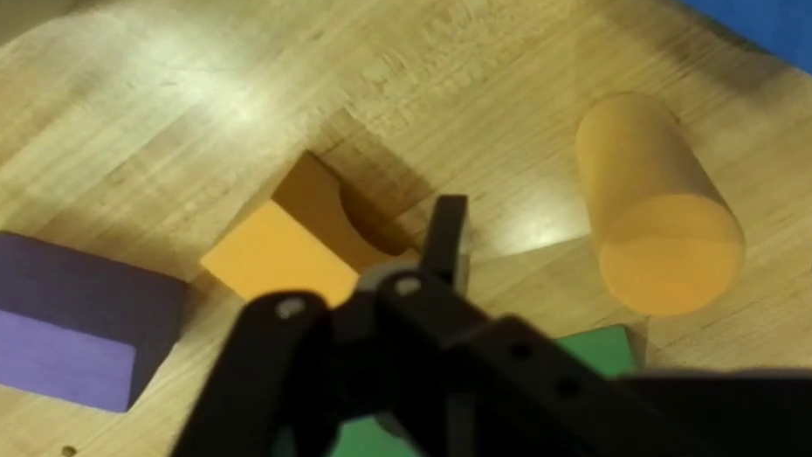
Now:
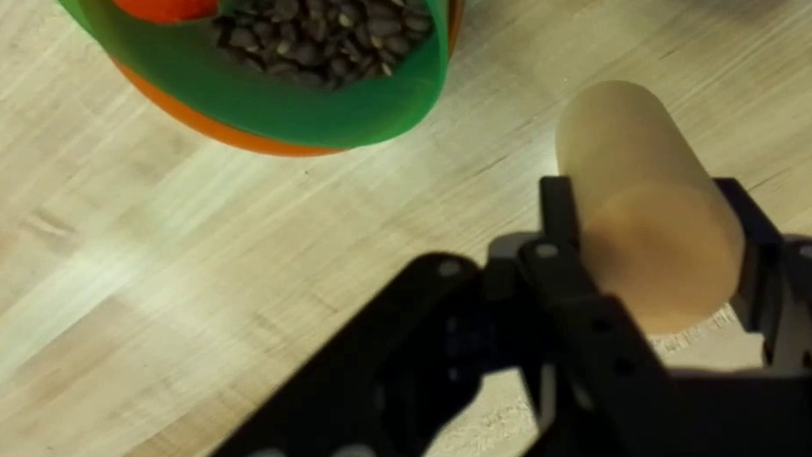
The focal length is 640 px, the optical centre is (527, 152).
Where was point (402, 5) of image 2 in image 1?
out of view
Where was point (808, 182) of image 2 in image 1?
out of view
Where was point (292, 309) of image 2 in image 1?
out of view
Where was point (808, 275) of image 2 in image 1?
on the gripper
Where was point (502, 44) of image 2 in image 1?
out of view
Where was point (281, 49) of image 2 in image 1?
out of view
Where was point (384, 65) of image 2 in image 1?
out of view
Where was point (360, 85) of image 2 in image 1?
out of view
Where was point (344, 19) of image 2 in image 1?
out of view
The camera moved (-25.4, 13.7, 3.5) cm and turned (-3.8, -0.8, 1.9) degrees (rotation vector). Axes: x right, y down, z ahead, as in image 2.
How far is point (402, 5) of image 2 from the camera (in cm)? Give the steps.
Same point in image 1: out of view, so can't triangulate
Depth ≈ 20.6 cm
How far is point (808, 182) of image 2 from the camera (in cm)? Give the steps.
Same point in image 1: out of view, so can't triangulate
Depth ≈ 29.4 cm
